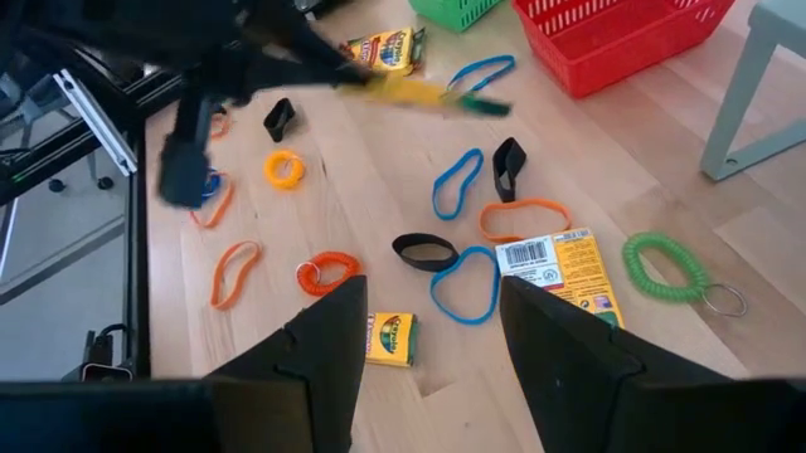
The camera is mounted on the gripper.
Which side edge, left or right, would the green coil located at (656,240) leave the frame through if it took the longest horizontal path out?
left
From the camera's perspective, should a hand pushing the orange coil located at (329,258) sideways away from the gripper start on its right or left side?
right
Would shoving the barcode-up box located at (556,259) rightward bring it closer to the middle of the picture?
no
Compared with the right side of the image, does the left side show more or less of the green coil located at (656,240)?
less
